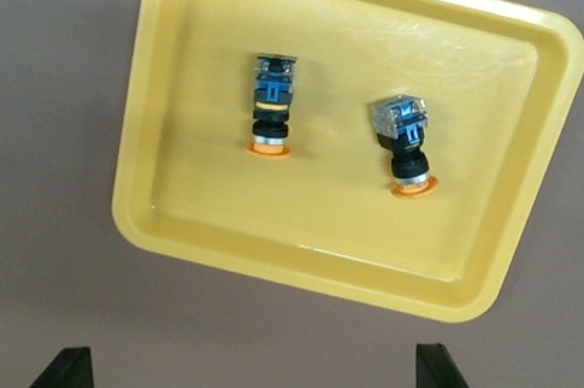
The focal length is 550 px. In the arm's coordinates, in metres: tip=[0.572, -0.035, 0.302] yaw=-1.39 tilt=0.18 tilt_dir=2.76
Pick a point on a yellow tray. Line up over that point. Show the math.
Yellow tray: at (311, 220)
Spot straight below the gripper: (308, 131)
Error right in the picture ≈ 0.002 m
Error up in the picture ≈ -0.080 m
Picture right, in the arm's axes = (cos(yaw), sin(yaw)) = (cos(-1.39), sin(-1.39)) = (0.180, -0.984)
Picture up, in the arm's axes = (-sin(yaw), cos(yaw)) = (0.984, 0.180)
Move = error right × picture right + error up × picture up = 0.002 × (0.180, -0.984) + (-0.080) × (0.984, 0.180) = (-0.078, -0.016) m
New position = tip + move = (0.572, -0.035) + (-0.078, -0.016) = (0.494, -0.051) m
Distance to move = √((-0.078)² + (-0.016)²) = 0.080 m
Already lined up (within 0.02 m)? 0.080 ≥ 0.02, so no
